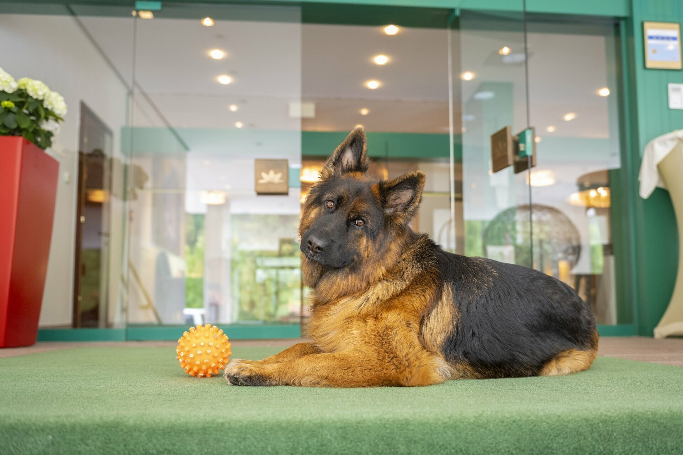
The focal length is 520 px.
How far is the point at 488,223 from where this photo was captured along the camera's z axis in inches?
227

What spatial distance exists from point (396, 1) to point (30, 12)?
13.8ft

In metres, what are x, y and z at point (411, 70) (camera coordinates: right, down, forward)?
(1.12, -2.53, 8.31)

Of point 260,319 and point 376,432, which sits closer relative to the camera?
point 376,432

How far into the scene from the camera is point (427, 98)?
9070 millimetres

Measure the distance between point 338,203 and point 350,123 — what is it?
6.77 meters

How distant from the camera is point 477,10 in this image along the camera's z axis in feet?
19.4

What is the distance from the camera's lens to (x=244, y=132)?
6551 mm

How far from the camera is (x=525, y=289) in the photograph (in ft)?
7.80

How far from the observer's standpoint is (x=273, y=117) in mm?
6500

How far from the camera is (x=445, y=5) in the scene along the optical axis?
6.03m

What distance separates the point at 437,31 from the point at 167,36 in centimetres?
354

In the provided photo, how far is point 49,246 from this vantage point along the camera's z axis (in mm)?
4633

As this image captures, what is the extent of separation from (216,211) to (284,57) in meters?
2.15

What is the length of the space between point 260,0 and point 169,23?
1.16 m

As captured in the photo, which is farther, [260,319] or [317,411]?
[260,319]

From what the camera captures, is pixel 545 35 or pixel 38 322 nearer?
pixel 38 322

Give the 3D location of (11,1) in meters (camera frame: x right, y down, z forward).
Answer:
(-3.65, -2.50, 5.71)

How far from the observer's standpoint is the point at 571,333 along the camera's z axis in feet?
7.97

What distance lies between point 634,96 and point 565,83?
170cm

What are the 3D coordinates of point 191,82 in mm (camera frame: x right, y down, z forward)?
(-1952, -1892, 6738)

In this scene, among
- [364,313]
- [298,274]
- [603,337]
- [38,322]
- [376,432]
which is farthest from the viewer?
[298,274]

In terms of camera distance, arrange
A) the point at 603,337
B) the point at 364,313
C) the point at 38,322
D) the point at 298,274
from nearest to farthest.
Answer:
the point at 364,313 → the point at 38,322 → the point at 603,337 → the point at 298,274
